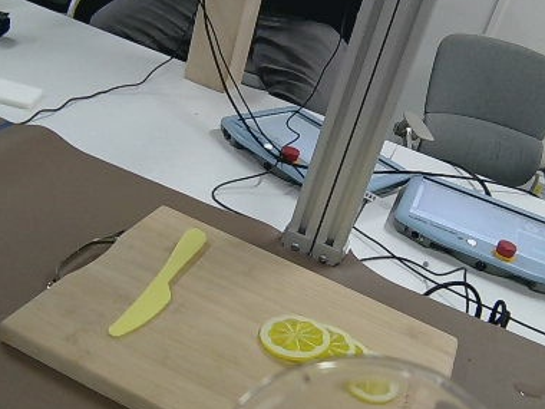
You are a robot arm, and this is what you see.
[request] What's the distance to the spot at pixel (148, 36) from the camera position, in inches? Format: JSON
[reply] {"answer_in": 61.1}
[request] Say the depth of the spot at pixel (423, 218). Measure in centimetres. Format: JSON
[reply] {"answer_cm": 104.4}
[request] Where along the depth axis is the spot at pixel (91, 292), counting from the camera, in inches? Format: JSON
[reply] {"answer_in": 21.9}
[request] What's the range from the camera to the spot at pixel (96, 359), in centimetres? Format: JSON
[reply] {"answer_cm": 49.5}
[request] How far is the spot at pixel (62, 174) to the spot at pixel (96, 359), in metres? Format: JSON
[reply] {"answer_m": 0.301}
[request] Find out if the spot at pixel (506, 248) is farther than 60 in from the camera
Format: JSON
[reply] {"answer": false}
